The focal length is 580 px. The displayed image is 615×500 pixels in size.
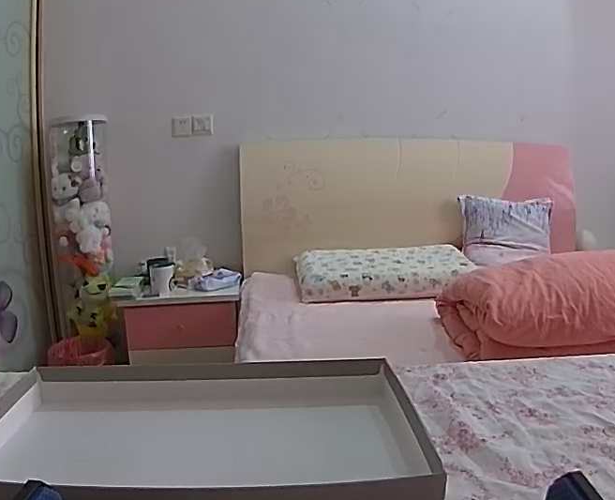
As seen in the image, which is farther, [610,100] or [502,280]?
[610,100]

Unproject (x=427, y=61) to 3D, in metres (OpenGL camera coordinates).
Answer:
(0.520, 0.830, -2.404)

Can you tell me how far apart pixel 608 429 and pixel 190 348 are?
6.108 feet

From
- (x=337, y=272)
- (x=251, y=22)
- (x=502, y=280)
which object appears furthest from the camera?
(x=251, y=22)

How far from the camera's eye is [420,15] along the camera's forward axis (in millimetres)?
2374

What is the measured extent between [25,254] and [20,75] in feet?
2.439

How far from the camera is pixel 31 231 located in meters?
2.229

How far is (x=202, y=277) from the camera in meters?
2.259

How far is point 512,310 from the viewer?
1.250 meters

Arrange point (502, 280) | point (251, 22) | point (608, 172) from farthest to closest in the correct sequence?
point (608, 172), point (251, 22), point (502, 280)

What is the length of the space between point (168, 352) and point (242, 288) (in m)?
0.373

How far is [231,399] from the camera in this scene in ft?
1.597

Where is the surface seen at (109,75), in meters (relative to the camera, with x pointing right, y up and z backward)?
(-0.845, 0.767, -2.322)

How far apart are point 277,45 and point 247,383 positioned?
211.1cm

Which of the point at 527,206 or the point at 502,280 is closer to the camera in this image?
the point at 502,280

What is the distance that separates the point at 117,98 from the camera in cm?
234.1

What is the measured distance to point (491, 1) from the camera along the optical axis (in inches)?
93.72

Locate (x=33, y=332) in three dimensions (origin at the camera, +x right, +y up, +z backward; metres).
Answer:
(-1.129, -0.317, -2.179)

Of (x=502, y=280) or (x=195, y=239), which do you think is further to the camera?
(x=195, y=239)

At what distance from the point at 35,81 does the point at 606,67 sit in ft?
8.571

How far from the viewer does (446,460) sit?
379 millimetres

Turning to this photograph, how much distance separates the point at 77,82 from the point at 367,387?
227.5cm

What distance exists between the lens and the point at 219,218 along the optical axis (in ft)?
7.996
